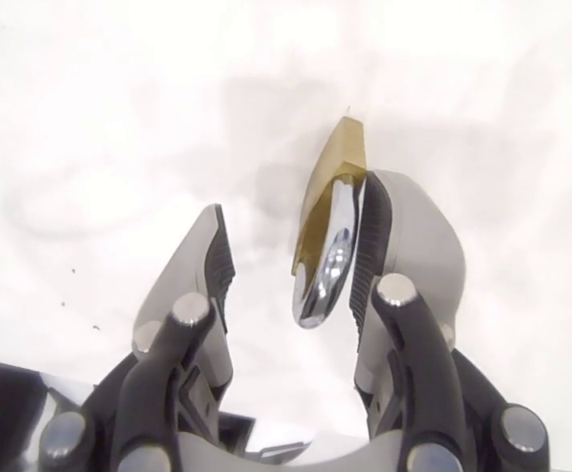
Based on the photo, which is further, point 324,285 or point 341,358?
point 341,358

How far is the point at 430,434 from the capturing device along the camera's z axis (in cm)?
6.2

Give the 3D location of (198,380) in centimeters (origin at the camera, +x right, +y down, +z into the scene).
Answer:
(-1.9, 3.1, 8.4)

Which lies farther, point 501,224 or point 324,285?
point 501,224

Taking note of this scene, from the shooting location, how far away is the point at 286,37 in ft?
0.36

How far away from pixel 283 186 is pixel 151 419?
0.304 feet

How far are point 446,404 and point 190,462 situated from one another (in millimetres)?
44

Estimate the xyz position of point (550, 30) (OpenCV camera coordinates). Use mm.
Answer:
(75, -58, 100)

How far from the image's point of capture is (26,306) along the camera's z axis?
20.7 cm

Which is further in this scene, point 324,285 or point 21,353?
point 21,353

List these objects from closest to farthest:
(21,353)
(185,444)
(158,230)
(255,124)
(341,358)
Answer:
(185,444) → (255,124) → (158,230) → (341,358) → (21,353)

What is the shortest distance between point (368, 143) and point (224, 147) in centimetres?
5.0

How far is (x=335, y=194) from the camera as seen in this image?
3.87 inches

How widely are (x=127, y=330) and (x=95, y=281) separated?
36mm

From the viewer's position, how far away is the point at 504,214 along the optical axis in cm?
13.9

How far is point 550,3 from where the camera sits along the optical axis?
9.6 centimetres

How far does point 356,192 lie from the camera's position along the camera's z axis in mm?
101

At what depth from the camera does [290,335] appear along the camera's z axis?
0.644ft

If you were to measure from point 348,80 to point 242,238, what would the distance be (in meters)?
0.08

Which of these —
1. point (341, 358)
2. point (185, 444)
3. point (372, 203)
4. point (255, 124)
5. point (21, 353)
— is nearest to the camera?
point (185, 444)

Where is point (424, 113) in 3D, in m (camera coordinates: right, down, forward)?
(0.044, -0.039, 0.120)

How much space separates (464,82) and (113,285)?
173 mm

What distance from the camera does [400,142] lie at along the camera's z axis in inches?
5.00
